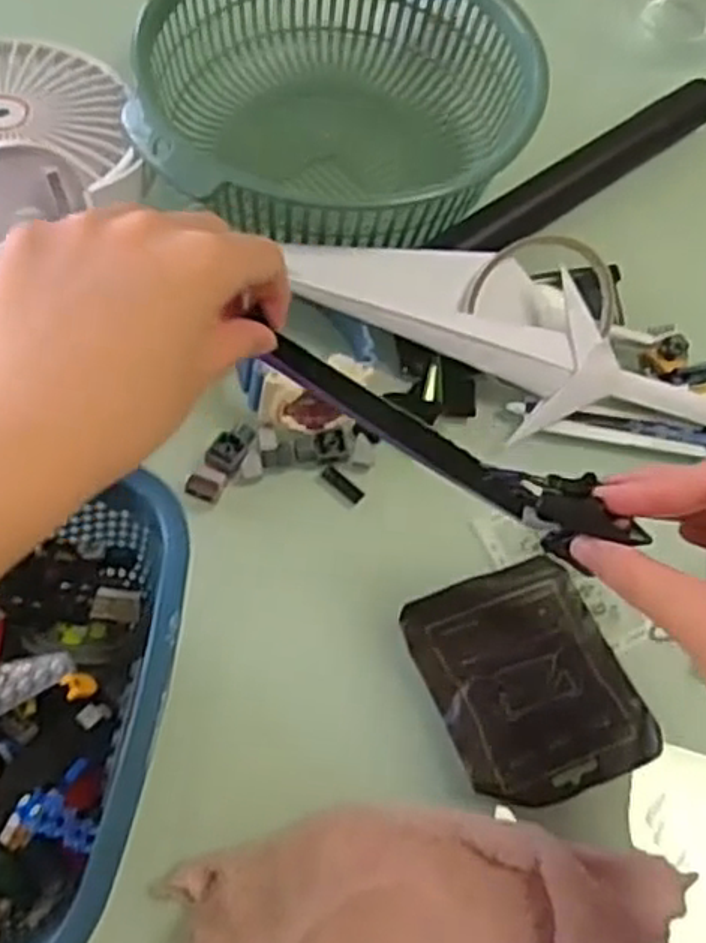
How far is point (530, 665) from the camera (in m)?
0.400
